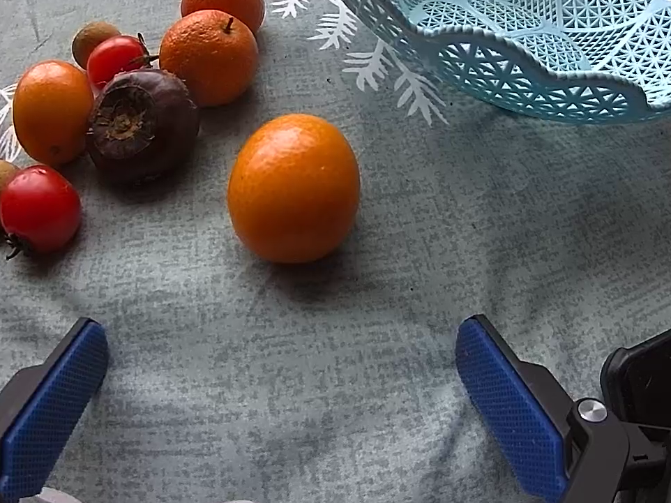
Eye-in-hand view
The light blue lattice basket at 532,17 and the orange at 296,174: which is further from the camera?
The light blue lattice basket

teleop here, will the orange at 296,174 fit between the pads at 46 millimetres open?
Yes

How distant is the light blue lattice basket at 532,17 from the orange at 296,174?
20.4 centimetres

